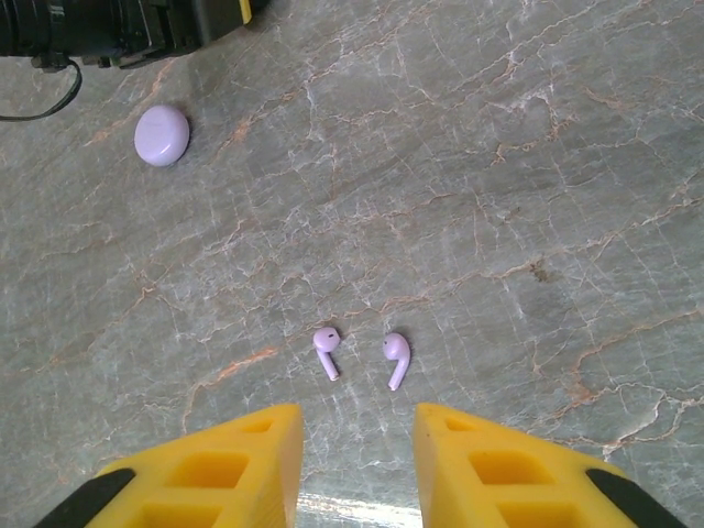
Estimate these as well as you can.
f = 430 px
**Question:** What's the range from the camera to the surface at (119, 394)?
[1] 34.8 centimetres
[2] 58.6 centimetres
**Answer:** 1

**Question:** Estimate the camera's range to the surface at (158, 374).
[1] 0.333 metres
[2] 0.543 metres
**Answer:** 1

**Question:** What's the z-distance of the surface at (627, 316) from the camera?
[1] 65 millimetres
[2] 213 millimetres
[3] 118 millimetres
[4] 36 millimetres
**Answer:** 2

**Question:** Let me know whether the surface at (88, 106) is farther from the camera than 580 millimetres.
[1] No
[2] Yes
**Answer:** 1

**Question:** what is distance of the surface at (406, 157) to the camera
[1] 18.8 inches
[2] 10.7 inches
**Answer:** 2

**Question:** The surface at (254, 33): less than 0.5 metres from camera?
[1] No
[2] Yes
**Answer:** 2

